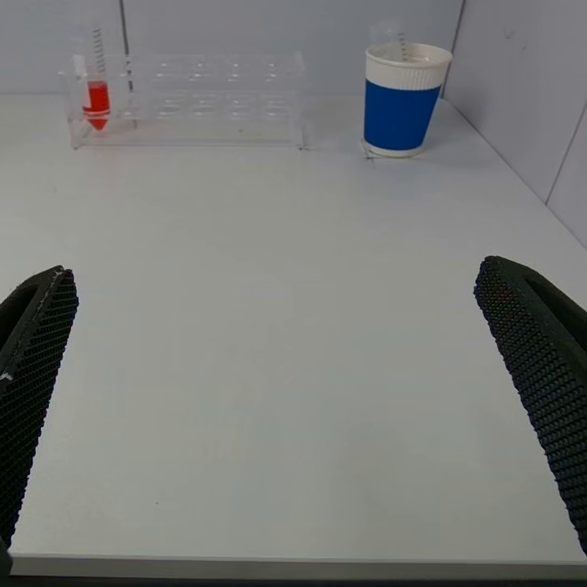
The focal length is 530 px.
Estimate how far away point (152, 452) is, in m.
0.250
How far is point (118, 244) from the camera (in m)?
0.395
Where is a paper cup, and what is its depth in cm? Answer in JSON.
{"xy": [407, 66], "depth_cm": 45.9}
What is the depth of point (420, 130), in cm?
50.6
